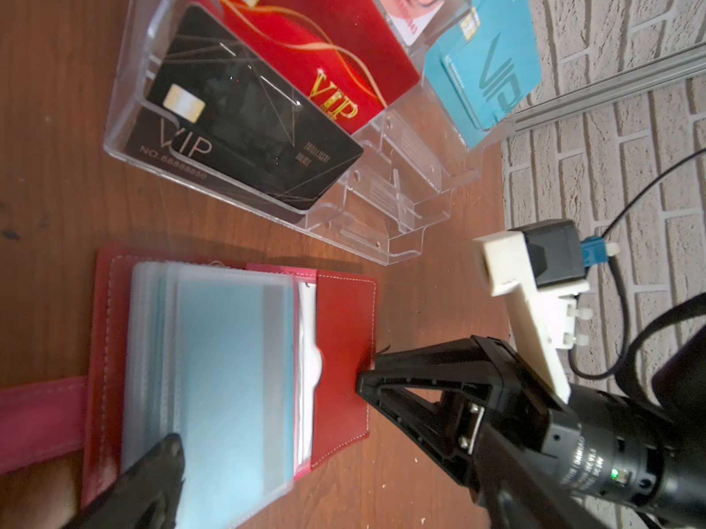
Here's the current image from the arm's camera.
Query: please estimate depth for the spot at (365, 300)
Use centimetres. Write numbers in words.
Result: Twenty-one centimetres.
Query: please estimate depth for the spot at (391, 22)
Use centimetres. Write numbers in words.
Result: Fourteen centimetres.
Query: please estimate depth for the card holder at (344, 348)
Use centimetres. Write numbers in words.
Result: Nineteen centimetres.
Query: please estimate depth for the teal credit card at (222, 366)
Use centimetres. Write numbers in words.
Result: Eleven centimetres.
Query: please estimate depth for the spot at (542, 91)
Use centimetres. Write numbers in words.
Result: Sixty-six centimetres.
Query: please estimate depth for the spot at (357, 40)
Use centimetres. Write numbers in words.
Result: Twelve centimetres.
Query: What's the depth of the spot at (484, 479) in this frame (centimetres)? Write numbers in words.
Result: Nine centimetres.
